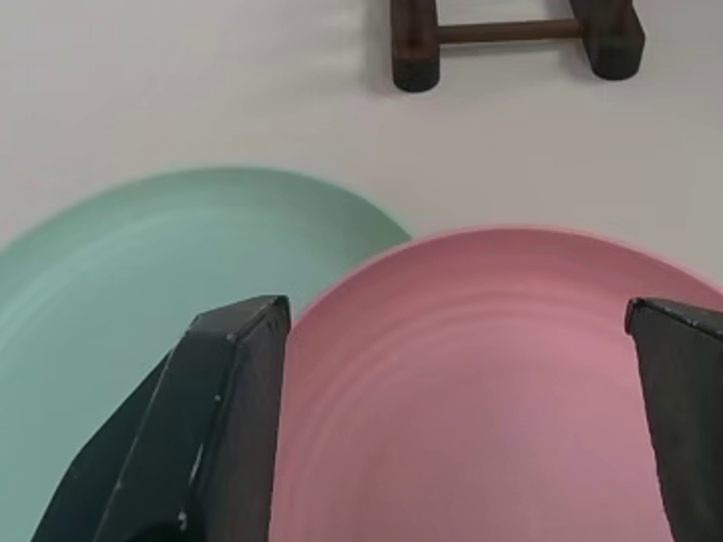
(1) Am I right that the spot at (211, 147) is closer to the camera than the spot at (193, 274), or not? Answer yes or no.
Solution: No
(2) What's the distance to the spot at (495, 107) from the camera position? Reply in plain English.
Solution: From the viewpoint of this photo, the spot at (495, 107) is 14.1 inches away.
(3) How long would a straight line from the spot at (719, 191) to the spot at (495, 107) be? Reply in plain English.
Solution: Taking depth into account, the spot at (719, 191) and the spot at (495, 107) are 4.1 inches apart.
